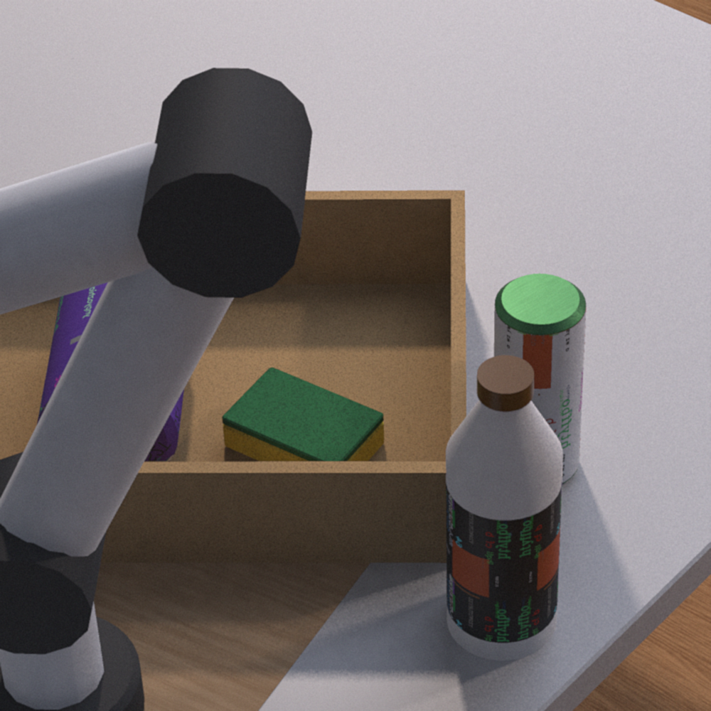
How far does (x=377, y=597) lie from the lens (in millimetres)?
1418

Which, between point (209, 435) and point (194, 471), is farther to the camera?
point (209, 435)

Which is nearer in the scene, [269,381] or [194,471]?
[194,471]

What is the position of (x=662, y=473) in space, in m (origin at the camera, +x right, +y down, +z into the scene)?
(0.188, 0.072, 1.487)

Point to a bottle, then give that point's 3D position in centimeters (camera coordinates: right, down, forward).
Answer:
(503, 518), at (7.9, 8.7, 130.3)

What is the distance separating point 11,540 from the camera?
4.042ft

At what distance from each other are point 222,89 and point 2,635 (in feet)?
1.100

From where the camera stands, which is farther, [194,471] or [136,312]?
[194,471]

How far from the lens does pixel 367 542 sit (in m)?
1.426

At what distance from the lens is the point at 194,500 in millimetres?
1407

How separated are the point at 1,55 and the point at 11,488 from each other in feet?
2.234

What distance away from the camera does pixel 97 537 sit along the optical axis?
4.065ft

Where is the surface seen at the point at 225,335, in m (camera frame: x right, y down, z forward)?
(-0.085, -0.013, 1.588)

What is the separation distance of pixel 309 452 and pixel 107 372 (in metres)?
0.332

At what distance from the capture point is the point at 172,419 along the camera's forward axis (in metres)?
1.451

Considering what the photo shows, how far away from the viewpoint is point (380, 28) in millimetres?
1851

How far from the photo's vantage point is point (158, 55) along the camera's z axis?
1.833 metres

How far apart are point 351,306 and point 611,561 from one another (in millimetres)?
277
